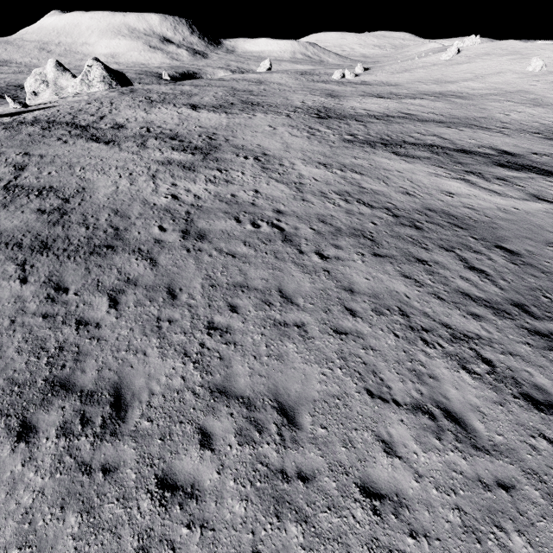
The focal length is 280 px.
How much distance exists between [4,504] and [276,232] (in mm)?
11685

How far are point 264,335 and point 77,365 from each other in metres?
5.27

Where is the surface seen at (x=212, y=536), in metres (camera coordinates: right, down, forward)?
(-1.17, 4.71, 5.02)

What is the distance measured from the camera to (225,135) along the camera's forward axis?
2878 centimetres

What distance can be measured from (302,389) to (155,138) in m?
28.6

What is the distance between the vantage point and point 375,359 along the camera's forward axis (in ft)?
26.3

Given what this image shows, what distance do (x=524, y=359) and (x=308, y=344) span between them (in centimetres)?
633

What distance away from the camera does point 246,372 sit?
759 centimetres

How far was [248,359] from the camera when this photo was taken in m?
7.93

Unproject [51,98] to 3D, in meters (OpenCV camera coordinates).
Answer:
(-46.05, -36.32, 56.56)

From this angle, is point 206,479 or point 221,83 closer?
point 206,479

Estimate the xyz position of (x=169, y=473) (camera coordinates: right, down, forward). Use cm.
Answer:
(-222, 409, 575)

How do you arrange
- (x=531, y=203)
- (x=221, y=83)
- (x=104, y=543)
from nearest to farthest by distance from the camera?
(x=104, y=543)
(x=531, y=203)
(x=221, y=83)

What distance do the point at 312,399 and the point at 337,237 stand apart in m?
8.27

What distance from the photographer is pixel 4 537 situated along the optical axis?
16.2 feet

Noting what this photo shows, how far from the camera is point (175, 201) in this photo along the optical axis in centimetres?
1599

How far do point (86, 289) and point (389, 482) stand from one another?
10.9 meters

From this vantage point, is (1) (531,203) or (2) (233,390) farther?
(1) (531,203)

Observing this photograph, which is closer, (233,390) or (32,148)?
(233,390)

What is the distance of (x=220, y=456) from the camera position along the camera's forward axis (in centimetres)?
601

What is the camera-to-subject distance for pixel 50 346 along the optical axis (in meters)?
8.11

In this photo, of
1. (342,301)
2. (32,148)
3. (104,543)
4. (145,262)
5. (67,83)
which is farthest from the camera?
(67,83)

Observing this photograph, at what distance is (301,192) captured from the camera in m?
17.5
